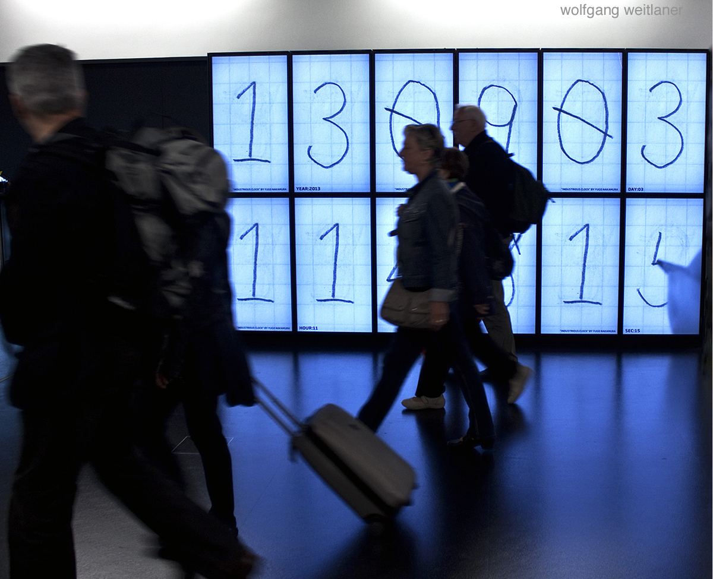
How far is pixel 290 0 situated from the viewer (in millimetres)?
6406

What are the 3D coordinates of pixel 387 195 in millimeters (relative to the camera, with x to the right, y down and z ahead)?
(251, -774, 6199)

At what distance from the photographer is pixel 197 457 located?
3.71 m

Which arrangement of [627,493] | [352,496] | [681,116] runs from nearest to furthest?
[352,496] → [627,493] → [681,116]

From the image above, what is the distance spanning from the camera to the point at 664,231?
6152mm

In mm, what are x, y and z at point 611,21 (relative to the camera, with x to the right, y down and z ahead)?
(2114, -2230, 6285)

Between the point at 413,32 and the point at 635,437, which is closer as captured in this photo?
the point at 635,437

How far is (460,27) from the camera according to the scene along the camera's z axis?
6305 millimetres

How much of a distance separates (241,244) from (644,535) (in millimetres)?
4233

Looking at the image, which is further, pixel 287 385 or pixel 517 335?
pixel 517 335

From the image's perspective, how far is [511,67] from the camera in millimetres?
6035

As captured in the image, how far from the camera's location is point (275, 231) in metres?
6.30

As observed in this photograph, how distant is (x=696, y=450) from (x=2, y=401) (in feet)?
13.1

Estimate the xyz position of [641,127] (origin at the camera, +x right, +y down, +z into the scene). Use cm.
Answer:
(229, -130, 607)

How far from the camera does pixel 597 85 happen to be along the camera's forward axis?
603 cm

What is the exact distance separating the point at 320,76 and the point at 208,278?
4033 millimetres

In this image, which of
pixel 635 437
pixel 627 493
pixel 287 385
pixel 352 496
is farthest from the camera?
pixel 287 385

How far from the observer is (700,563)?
2.63 meters

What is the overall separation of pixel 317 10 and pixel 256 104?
1.00 meters

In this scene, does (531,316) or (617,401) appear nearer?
(617,401)

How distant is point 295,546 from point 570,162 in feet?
14.2

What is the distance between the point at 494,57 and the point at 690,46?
1709mm

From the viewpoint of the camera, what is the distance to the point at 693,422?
4219 millimetres
